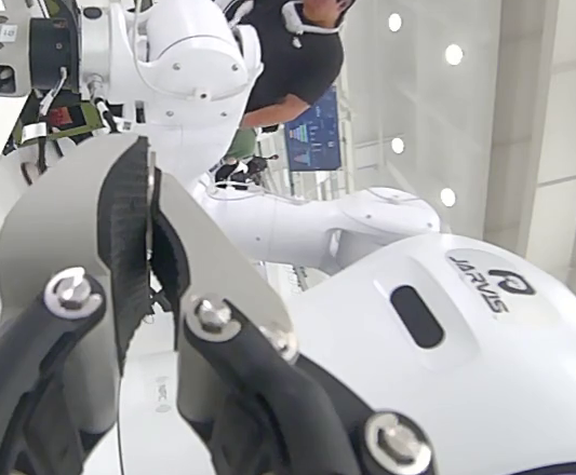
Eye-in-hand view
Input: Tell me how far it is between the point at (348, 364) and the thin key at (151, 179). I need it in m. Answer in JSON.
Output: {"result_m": 0.353}
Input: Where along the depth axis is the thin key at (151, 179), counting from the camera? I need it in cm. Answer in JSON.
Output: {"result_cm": 12.0}
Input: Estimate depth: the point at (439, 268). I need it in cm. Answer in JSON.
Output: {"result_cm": 48.5}
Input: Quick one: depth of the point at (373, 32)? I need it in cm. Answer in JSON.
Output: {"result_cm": 578.5}
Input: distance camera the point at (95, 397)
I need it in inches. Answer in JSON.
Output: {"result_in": 3.5}
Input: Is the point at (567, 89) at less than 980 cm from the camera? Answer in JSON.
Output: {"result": true}
